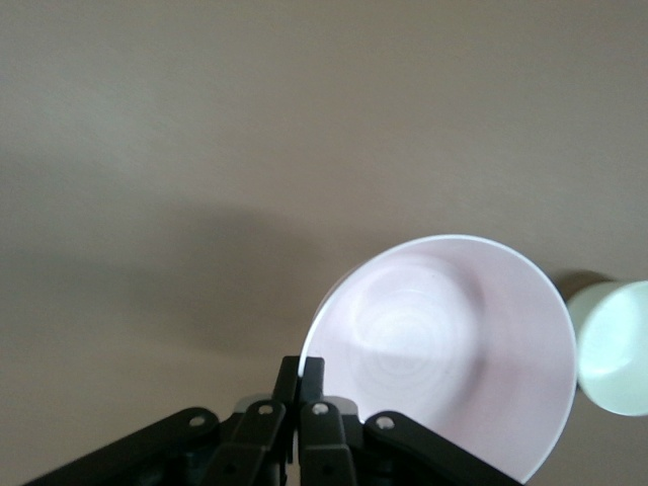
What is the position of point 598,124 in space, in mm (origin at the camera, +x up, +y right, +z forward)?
(109, 240, 343)

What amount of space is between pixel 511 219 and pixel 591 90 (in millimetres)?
130

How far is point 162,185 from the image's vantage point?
312 mm

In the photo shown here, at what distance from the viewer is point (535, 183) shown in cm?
34.4

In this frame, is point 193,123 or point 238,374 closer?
point 193,123

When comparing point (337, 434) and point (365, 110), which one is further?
point (365, 110)

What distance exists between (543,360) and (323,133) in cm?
22.8

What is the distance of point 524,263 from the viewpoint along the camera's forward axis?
0.157 metres

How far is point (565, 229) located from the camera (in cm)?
35.3

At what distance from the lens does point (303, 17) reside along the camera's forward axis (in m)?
0.306

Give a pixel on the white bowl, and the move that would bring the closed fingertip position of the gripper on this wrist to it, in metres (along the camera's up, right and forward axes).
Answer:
(617,348), offset (-0.031, 0.277, 0.194)

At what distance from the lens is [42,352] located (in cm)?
32.0

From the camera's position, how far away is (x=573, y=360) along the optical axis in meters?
0.162

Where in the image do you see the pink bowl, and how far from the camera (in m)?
(446,354), 0.201 m

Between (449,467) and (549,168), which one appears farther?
(549,168)

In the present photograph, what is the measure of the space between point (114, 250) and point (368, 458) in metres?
0.281

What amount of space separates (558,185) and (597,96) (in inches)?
3.26

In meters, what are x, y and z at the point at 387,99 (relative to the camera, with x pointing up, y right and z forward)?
(0.121, 0.049, 0.321)

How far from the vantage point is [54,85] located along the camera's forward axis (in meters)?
0.293
